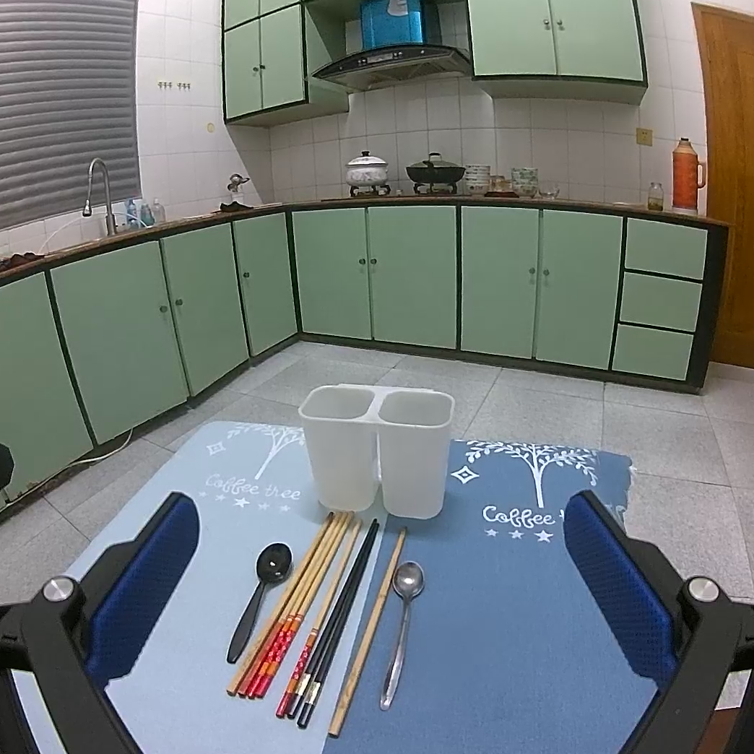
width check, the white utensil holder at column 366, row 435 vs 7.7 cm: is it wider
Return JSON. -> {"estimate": true}
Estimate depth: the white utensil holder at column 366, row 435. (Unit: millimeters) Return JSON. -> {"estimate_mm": 422}
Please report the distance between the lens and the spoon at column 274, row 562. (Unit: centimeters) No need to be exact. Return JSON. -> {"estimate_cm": 39}
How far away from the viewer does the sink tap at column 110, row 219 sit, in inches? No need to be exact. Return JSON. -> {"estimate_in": 65}
